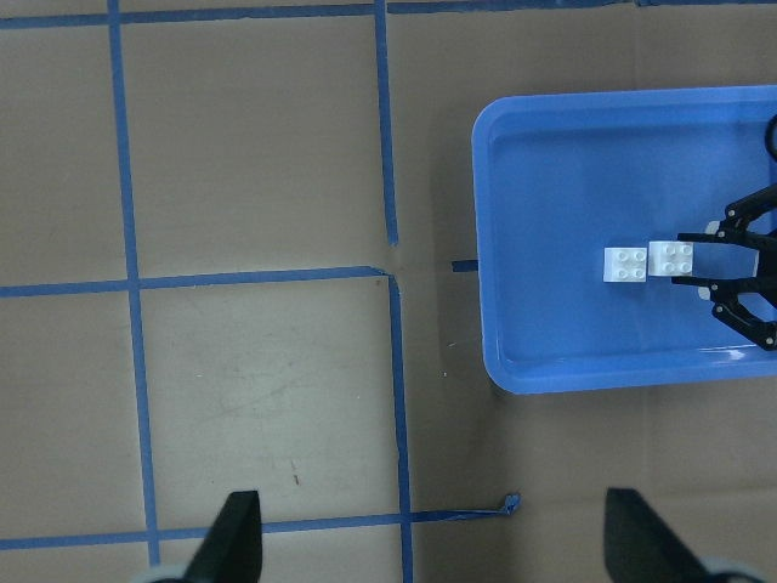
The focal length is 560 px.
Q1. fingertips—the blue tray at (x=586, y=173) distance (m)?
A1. 0.444m

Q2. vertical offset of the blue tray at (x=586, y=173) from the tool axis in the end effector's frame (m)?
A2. 0.128m up

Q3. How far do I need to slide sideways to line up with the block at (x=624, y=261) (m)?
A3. 0.199m right

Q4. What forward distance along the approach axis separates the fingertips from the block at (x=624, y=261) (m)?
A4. 0.367m

